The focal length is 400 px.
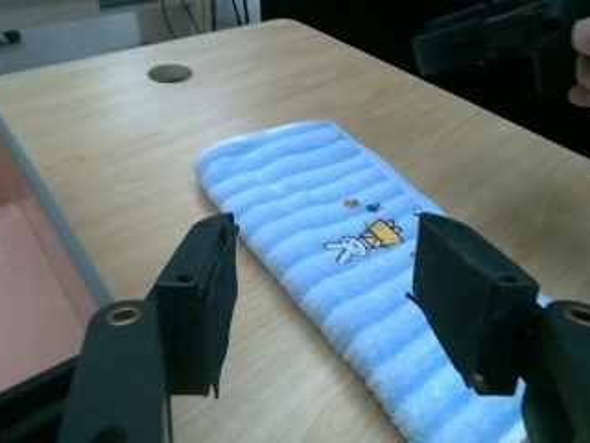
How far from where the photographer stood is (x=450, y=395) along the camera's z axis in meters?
0.195

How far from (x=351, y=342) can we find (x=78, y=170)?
0.815 feet

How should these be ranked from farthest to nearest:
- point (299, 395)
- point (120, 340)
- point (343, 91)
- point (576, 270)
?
point (343, 91) > point (576, 270) > point (299, 395) > point (120, 340)

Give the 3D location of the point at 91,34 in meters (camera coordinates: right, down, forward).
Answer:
(-0.974, -0.895, 1.875)

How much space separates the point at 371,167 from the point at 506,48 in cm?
12.1

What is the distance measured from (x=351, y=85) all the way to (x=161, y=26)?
1.528 metres

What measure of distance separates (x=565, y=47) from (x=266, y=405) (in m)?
0.254

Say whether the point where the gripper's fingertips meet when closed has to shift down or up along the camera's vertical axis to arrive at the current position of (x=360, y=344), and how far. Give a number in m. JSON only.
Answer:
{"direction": "down", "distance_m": 0.056}

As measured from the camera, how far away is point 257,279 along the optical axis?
254mm

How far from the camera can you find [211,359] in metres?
0.077

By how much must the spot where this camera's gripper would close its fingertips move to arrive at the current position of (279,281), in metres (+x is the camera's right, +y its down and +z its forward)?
(-0.016, 0.029, 0.129)

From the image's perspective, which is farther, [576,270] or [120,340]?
[576,270]

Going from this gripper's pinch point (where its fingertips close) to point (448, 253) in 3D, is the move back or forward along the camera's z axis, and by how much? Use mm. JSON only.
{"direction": "back", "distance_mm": 29}

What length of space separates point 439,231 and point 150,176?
272mm

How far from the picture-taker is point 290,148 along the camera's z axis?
31.9 centimetres

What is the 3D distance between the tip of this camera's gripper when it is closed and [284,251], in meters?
0.133

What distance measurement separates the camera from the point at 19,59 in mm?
1626

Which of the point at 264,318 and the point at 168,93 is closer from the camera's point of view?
the point at 264,318

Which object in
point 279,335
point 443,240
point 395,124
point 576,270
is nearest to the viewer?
point 443,240

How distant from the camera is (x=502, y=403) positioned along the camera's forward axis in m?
0.196

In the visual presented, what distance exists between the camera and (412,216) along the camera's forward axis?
28.6 cm

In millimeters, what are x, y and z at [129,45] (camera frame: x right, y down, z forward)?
(-767, -818, 1830)

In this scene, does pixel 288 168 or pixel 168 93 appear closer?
pixel 288 168

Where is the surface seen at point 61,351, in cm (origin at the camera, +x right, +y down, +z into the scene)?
(-12.0, 6.7, 20.1)

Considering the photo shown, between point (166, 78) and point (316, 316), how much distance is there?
0.336 meters

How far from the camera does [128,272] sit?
0.815 ft

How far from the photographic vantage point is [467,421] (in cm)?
18.8
